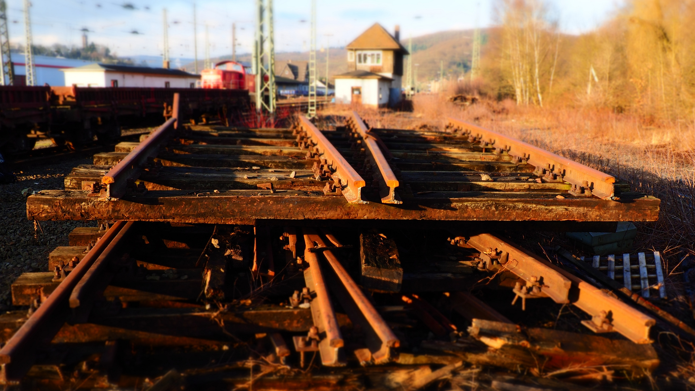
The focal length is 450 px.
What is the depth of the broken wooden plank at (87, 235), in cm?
397.1
